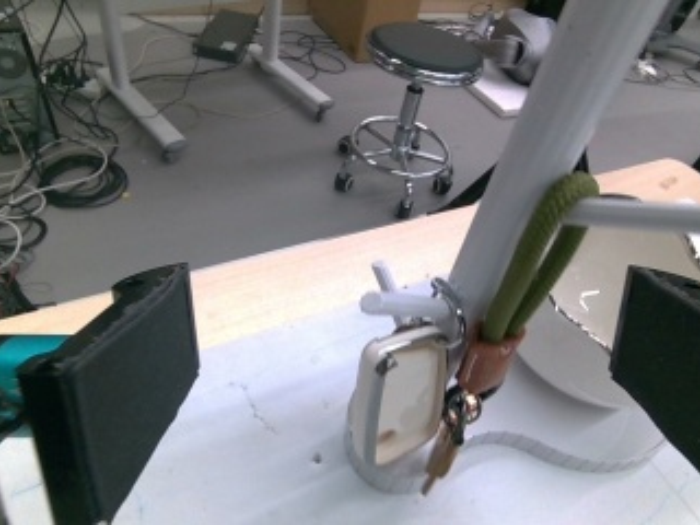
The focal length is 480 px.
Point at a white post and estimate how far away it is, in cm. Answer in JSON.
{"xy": [602, 33], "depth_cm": 10.6}
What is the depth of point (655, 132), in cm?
218.0
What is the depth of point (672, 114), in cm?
236.4
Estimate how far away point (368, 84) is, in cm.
204.0
